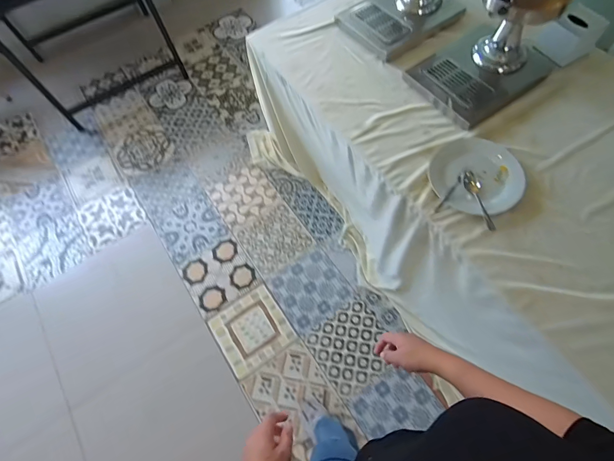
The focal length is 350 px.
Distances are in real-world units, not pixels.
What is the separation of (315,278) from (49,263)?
1.305 m

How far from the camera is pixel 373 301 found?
1473 millimetres

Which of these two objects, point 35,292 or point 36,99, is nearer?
point 35,292

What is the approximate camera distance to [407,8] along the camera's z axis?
113.8cm

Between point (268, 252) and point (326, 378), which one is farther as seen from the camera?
point (268, 252)

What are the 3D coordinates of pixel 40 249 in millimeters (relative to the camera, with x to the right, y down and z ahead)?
(-1323, 95, 1776)

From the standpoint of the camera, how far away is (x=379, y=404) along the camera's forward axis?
4.304 feet

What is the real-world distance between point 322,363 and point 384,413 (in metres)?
0.294

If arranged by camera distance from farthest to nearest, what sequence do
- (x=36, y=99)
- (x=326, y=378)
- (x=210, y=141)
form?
(x=36, y=99), (x=210, y=141), (x=326, y=378)

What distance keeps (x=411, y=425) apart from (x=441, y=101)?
1.128 metres

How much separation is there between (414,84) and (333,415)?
118.7 centimetres

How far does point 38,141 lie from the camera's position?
2111 mm

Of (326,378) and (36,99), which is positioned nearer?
(326,378)

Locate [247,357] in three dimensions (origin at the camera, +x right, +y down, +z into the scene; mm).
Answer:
(-247, 524, 1443)

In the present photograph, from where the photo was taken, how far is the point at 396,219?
1034 millimetres

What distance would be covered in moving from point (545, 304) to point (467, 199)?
11.25 inches

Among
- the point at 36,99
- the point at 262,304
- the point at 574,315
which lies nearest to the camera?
the point at 574,315

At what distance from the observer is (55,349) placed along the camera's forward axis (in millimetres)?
1522

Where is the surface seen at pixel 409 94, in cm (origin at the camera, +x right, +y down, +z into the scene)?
(30.7, -40.5, 102.1)

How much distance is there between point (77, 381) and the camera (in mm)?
1472

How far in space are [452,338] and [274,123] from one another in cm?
113.1

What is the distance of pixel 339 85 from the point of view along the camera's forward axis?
109.5cm

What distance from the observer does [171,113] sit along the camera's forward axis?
2.101 m
